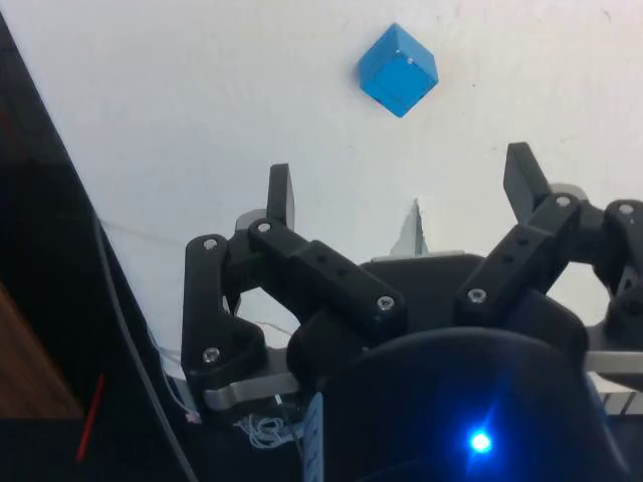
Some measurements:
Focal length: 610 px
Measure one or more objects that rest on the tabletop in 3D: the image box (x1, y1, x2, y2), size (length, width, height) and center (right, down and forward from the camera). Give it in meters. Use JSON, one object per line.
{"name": "blue cube", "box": [359, 24, 438, 117], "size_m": [0.051, 0.051, 0.054], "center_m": [0.067, -0.156, 0.549]}

